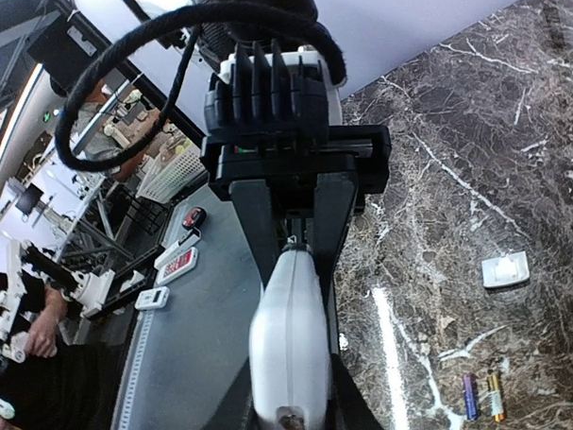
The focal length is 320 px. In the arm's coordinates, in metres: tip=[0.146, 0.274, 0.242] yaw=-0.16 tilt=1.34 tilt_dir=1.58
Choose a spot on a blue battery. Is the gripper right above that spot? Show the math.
Blue battery: at (470, 401)
Going straight down, the gripper lands at: (448, 422)
Error right in the picture ≈ 0.024 m
Error up in the picture ≈ 0.012 m
Picture right, in the arm's axes = (cos(yaw), sin(yaw)) = (cos(-0.16), sin(-0.16)) = (0.987, -0.159)
Picture up, in the arm's axes = (-sin(yaw), cos(yaw)) = (0.159, 0.987)
Move = error right × picture right + error up × picture up = 0.024 × (0.987, -0.159) + 0.012 × (0.159, 0.987) = (0.026, 0.008) m
Target = tip + move = (0.146, 0.274) + (0.026, 0.008) = (0.172, 0.282) m
Distance to move = √(0.026² + 0.008²) = 0.027 m
Lined up (within 0.02 m)? 0.027 ≥ 0.02, so no
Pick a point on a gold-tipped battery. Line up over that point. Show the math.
Gold-tipped battery: at (497, 413)
Going straight down, the gripper lands at: (448, 422)
Error right in the picture ≈ 0.046 m
Error up in the picture ≈ -0.007 m (measured in the arm's xy plane; from this camera angle, the point appears above the landing spot)
Picture right, in the arm's axes = (cos(yaw), sin(yaw)) = (cos(-0.16), sin(-0.16)) = (0.987, -0.159)
Picture up, in the arm's axes = (-sin(yaw), cos(yaw)) = (0.159, 0.987)
Move = error right × picture right + error up × picture up = 0.046 × (0.987, -0.159) + (-0.007) × (0.159, 0.987) = (0.044, -0.014) m
Target = tip + move = (0.146, 0.274) + (0.044, -0.014) = (0.190, 0.260) m
Distance to move = √(0.044² + (-0.014)²) = 0.046 m
Lined up to begin with (within 0.02 m)? 0.046 ≥ 0.02, so no
